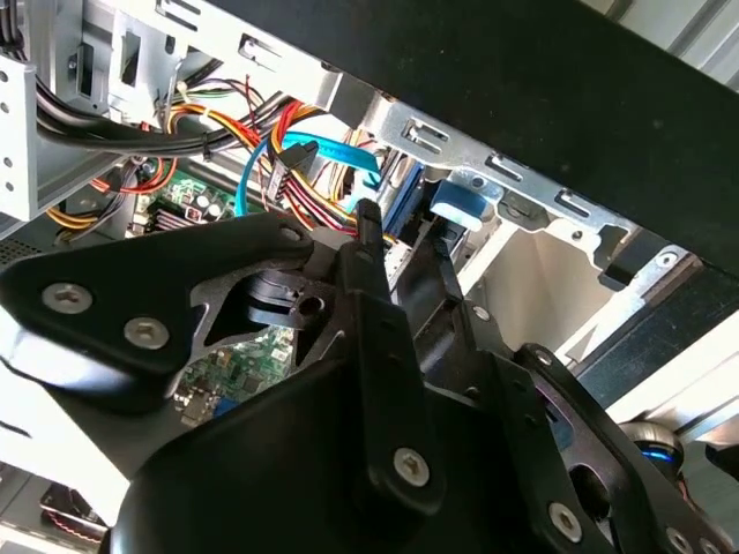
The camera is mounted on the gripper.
[request] Which one is more distant from the lens: the spot at pixel (222,186) or the spot at pixel (479,70)?
A. the spot at pixel (222,186)
B. the spot at pixel (479,70)
[reply] A
[request] Which one is more distant from the lens: the spot at pixel (403,442) or the spot at pixel (502,274)?
A. the spot at pixel (502,274)
B. the spot at pixel (403,442)
[reply] A
[request] Which one is more distant from the lens: the spot at pixel (454,508) or the spot at pixel (282,75)?
A. the spot at pixel (282,75)
B. the spot at pixel (454,508)
[reply] A
[request] Find the distance between the spot at pixel (611,284) and the camera.
A. 13.7 centimetres
B. 20.8 centimetres
[reply] A
[request] What is the distance between the spot at pixel (611,284) and the spot at pixel (502,274), measured point to point?
A. 10.5 centimetres
B. 16.4 centimetres
[reply] B
[request] distance from the spot at pixel (479,70) to the spot at pixel (282,75)?
A. 3.2 centimetres
B. 5.0 centimetres
[reply] B
